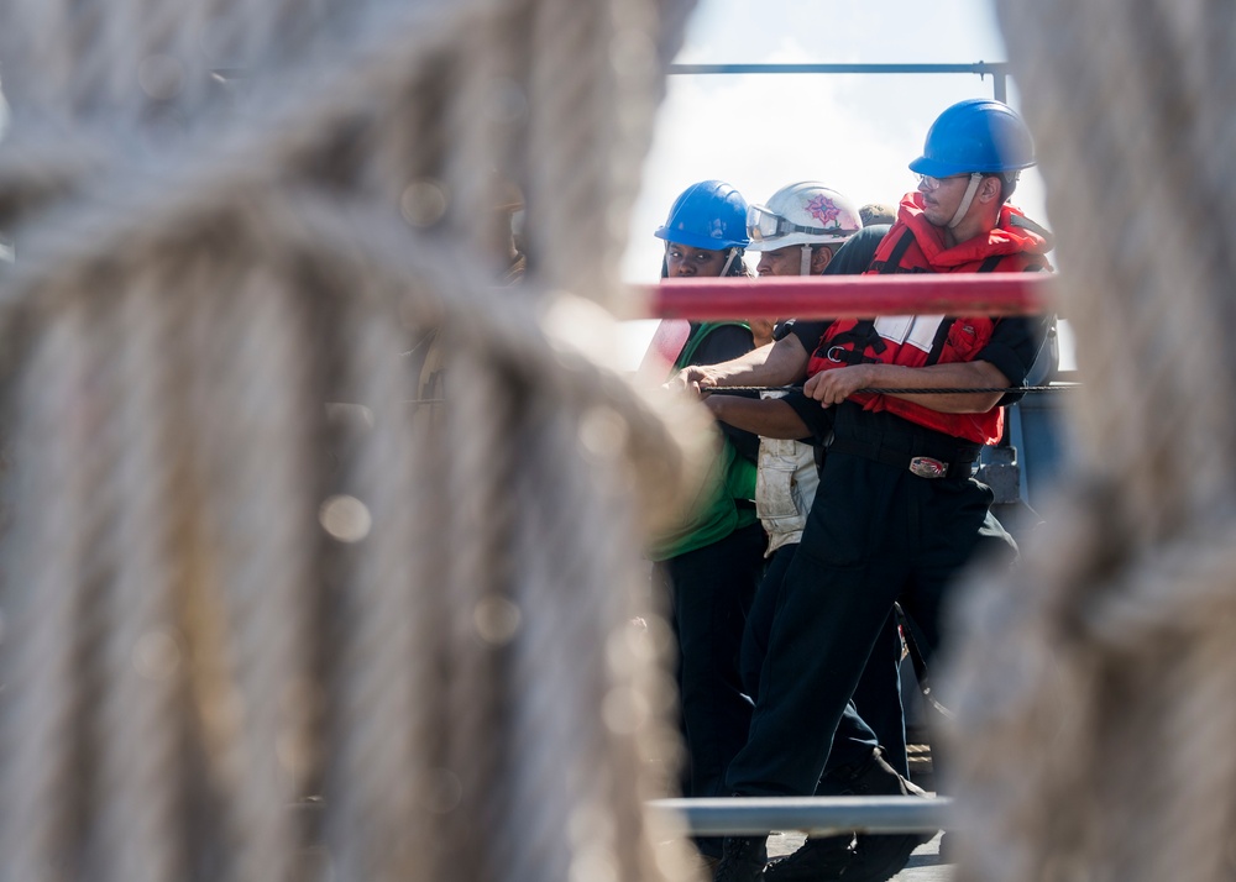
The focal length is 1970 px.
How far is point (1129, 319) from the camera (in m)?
2.217
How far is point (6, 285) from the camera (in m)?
2.187
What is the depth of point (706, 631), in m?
4.691
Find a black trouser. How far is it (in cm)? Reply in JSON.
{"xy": [853, 598], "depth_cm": 421.1}
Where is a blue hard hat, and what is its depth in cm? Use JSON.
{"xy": [975, 141], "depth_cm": 441.3}
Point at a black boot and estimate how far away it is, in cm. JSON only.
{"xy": [813, 860], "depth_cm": 450.0}
